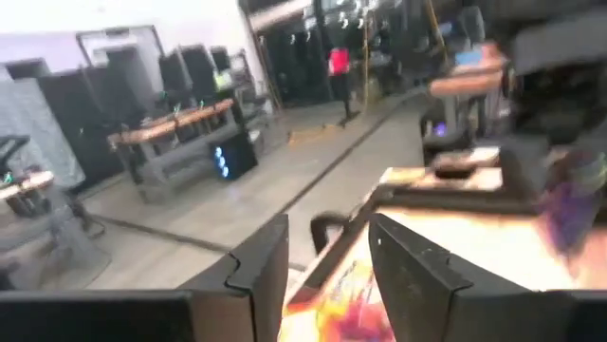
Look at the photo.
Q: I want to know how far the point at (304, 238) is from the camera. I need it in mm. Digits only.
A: 2165
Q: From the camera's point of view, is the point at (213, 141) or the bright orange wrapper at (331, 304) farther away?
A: point at (213, 141)
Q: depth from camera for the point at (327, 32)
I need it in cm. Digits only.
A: 464.0
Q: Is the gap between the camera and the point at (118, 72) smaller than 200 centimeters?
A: no
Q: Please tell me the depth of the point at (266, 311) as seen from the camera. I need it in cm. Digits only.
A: 6.9
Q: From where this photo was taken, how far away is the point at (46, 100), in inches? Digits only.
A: 135.0
